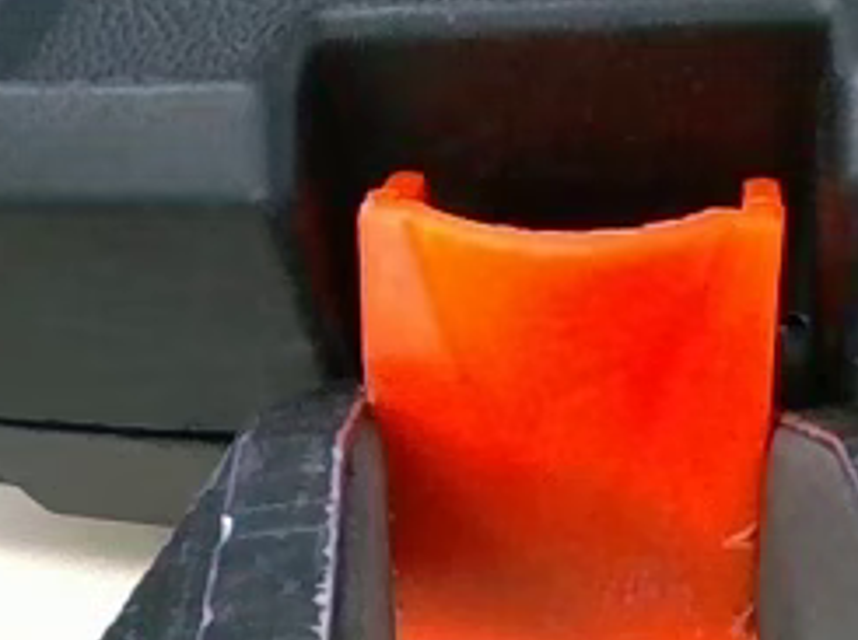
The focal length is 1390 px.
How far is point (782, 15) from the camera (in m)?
0.086
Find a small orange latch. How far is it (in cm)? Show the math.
Position in the image: (569, 382)
Opposite edges: (379, 419), (768, 427)
Apparent size = √((768 − 379)² + (427 − 419)²) = 389 px
True size ≈ 2.7 cm
Distance = focal length × true size / apparent size = 1390 × 2.7 / 389 = 9.6 cm
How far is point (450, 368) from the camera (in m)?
0.097
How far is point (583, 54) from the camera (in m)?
0.089
